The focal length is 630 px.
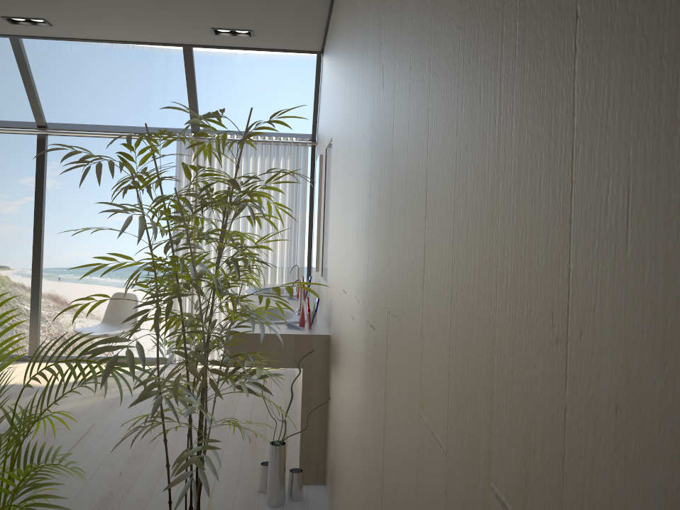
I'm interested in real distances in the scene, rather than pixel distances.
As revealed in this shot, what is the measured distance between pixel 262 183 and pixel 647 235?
536 cm

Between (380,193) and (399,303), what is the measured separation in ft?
1.34

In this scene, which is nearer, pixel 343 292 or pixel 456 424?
pixel 456 424

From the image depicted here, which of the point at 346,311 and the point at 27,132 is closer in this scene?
the point at 346,311

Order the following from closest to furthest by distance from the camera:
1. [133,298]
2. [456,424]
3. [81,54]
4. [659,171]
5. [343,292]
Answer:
[659,171]
[456,424]
[343,292]
[133,298]
[81,54]

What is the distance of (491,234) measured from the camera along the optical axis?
0.72 meters

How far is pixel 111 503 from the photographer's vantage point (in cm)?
303

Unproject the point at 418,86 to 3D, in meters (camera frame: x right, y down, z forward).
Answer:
(0.15, -0.31, 1.15)

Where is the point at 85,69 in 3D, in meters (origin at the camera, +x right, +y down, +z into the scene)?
(-6.18, -4.51, 14.93)

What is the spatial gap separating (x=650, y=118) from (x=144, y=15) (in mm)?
4475

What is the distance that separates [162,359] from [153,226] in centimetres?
55

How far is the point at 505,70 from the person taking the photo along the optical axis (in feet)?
2.22

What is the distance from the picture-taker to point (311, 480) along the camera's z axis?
332cm

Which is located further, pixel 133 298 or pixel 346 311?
pixel 133 298

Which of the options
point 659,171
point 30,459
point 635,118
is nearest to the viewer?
point 659,171

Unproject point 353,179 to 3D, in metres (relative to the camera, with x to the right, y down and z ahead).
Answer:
(0.05, -0.28, 2.31)

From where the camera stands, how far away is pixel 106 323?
5439 mm

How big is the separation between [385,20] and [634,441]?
1370mm

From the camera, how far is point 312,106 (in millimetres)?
15729

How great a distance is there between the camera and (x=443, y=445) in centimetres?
91

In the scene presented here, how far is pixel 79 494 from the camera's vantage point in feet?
10.2

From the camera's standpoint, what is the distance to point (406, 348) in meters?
1.21

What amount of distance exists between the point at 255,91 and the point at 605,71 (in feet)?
52.5
